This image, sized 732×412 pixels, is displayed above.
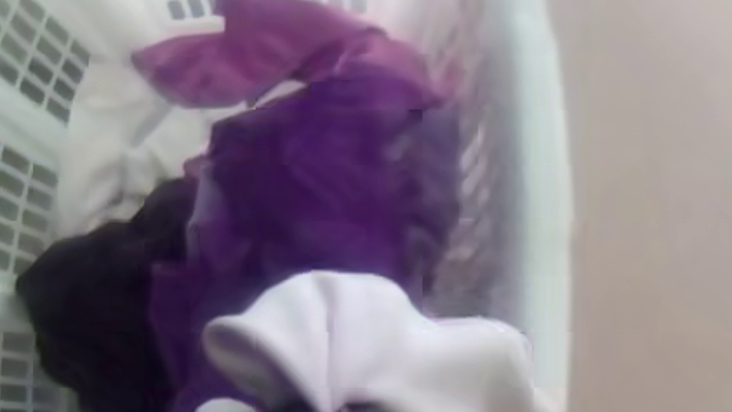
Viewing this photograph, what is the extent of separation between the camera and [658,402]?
9.68 inches

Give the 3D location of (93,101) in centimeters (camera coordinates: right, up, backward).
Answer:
(-25.8, 10.4, -52.7)

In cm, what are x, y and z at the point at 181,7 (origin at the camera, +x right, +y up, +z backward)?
(-18.3, 20.4, -56.5)

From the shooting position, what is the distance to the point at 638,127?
11.43 inches

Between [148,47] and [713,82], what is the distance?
20.11 inches

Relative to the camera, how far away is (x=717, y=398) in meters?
0.25

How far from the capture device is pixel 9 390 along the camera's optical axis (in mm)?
411

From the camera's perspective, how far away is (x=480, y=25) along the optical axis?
12.33 inches

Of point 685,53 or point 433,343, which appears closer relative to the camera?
point 433,343

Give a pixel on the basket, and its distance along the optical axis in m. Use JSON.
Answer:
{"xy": [550, 212], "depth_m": 0.257}

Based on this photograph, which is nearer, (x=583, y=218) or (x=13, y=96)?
(x=583, y=218)

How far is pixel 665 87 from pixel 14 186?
1.571 feet

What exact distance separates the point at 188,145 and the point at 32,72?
0.16 meters

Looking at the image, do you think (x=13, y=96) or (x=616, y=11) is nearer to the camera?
(x=616, y=11)

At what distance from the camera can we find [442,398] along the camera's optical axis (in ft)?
0.35

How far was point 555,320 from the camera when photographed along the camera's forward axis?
0.24 m

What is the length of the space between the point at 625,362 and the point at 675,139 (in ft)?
0.40

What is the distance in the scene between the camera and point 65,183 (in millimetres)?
497

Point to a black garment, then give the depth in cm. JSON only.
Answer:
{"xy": [115, 296], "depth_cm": 40.0}
